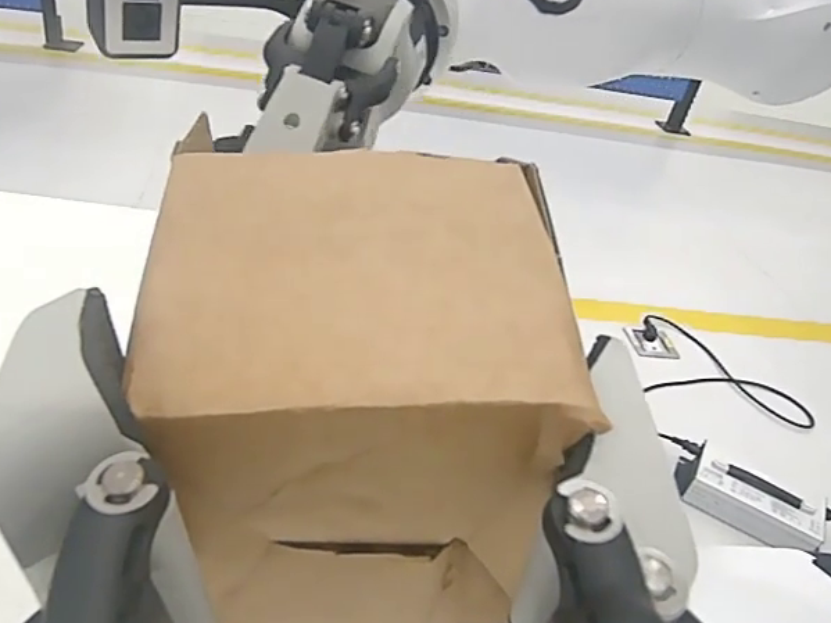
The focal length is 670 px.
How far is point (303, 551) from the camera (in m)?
0.117
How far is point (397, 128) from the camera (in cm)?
270.6
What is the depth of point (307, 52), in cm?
23.4
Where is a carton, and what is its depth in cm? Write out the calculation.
Position in the image: (344, 296)
Opposite edges: (125, 390), (593, 390)
Size in pixels = 593 - 125 = 468 px
Real size ≈ 7.1 cm
Depth = focal length · real size / size in pixels = 670 · 7.1 / 468 = 10.2 cm
